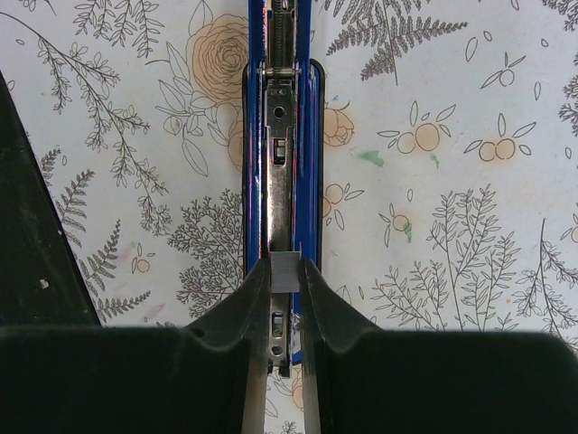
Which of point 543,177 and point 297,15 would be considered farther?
point 543,177

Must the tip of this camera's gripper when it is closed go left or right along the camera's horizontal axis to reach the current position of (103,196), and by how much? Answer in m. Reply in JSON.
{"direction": "left", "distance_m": 0.097}

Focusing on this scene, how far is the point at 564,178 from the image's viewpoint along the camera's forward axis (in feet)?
0.544

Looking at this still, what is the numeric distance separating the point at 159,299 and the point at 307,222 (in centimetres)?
10.2

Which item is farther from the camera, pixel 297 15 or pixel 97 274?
pixel 97 274

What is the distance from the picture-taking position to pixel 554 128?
0.527 ft

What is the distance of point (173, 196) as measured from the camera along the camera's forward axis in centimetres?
18.3

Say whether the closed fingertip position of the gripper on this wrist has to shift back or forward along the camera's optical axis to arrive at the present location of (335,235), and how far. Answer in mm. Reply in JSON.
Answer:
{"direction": "forward", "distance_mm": 33}

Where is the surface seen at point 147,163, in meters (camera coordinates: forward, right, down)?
(0.180, -0.072, -0.029)

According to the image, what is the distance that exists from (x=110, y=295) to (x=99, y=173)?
7.0 centimetres

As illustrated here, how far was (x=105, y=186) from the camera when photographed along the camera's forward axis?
0.607 ft

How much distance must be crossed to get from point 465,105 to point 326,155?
6.7cm

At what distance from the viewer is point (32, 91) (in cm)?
17.5

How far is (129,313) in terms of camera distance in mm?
204

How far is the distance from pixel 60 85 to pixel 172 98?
0.189ft

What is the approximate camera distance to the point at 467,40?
0.154 m

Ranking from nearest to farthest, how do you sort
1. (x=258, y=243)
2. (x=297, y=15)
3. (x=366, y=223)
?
(x=297, y=15), (x=258, y=243), (x=366, y=223)

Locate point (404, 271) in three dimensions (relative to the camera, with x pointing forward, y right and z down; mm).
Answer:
(184, 60, 26)

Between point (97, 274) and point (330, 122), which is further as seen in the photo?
point (97, 274)

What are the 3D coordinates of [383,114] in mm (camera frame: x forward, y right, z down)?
(165, 44, -50)

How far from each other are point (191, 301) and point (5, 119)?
0.443 ft

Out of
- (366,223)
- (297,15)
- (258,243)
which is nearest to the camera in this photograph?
(297,15)

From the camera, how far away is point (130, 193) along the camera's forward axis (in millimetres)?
185

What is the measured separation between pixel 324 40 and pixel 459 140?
3.05 inches

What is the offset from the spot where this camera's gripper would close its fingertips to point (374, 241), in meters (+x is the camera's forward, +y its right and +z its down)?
(0.032, 0.045, -0.008)

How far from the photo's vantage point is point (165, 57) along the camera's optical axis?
16.6 cm

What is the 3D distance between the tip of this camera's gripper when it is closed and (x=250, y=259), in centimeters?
2.3
